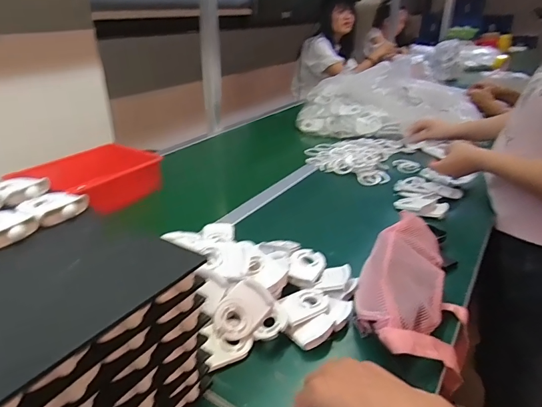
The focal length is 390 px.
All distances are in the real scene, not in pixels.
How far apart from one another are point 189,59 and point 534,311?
47.60 inches

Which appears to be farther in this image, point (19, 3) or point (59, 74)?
point (59, 74)

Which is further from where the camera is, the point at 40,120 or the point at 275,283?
the point at 40,120

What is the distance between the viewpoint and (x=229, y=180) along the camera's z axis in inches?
56.32

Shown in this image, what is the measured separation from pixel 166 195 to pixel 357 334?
98.1 cm

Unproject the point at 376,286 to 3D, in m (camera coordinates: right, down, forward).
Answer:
(0.148, 0.118, 0.561)

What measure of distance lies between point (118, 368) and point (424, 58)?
2.294 metres

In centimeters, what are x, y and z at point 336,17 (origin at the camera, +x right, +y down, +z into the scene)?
(34.2, -96.9, 207.2)

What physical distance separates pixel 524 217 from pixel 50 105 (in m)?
1.410

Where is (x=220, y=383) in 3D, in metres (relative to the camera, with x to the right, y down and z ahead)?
(-0.062, 0.222, 0.480)

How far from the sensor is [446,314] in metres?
0.578

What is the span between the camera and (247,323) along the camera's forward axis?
0.532 metres

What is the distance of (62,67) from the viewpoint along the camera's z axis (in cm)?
128.8

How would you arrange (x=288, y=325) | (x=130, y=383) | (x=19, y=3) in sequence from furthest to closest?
(x=19, y=3), (x=288, y=325), (x=130, y=383)

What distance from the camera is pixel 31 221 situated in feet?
1.360

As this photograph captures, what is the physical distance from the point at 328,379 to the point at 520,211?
71.8 cm

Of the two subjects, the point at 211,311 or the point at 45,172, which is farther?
the point at 45,172

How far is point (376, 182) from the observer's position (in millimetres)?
1021

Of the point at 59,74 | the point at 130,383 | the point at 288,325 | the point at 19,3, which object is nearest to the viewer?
the point at 130,383

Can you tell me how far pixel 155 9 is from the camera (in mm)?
1259

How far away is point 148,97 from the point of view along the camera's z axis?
1406 millimetres

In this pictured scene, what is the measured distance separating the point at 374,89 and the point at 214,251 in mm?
974

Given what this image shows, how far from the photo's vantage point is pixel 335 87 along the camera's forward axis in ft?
4.907
